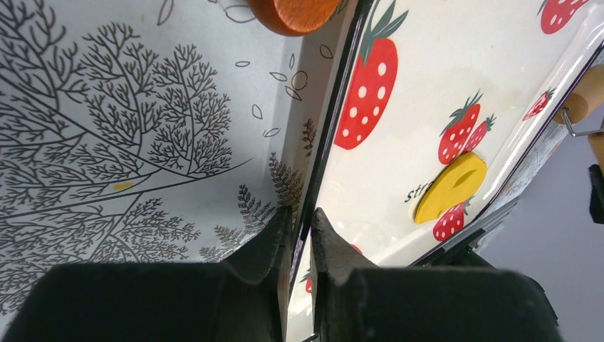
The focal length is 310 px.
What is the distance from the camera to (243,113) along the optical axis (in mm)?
103

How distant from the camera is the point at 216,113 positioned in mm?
97

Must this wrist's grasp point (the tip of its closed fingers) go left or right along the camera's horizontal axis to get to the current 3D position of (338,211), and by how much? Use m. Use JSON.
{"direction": "right", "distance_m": 0.023}

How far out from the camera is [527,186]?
2.286 feet

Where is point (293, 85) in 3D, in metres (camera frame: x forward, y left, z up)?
(0.110, 0.004, 0.032)

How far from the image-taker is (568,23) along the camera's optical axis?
235 mm

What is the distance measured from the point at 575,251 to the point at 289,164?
2.642 feet

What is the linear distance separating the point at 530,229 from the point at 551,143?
0.248 m

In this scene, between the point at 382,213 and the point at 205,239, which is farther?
the point at 382,213

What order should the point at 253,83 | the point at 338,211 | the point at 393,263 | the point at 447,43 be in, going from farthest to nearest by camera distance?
the point at 393,263, the point at 338,211, the point at 447,43, the point at 253,83

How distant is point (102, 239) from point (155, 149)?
0.115 feet

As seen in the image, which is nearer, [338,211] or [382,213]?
[338,211]

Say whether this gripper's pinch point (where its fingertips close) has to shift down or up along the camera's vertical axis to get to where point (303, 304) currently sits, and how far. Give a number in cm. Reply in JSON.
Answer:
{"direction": "down", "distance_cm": 7.6}

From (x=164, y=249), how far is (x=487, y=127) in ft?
0.864

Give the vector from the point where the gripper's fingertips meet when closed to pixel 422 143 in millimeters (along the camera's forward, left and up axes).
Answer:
(49, -80, 39)

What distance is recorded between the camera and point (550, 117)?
375 millimetres

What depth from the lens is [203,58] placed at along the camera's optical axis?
8.5 centimetres

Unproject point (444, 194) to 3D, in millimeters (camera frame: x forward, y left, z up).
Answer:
(279, -128, -19)

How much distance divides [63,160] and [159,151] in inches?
0.92

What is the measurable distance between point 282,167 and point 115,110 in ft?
0.220

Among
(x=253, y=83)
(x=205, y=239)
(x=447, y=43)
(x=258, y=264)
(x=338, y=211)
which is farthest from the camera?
(x=338, y=211)

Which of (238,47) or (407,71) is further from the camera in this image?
(407,71)

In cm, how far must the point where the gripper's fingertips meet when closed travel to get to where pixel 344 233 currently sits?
6.7

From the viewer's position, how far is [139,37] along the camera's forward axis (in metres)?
0.073

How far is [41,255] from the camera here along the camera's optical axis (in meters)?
0.087

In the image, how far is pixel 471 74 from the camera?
0.606 feet

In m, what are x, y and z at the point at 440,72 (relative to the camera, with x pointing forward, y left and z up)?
(0.163, -0.074, 0.055)
